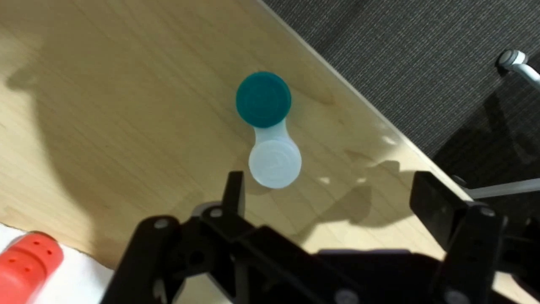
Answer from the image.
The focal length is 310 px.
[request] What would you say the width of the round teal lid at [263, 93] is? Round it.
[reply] About 0.03 m, judging by the image.
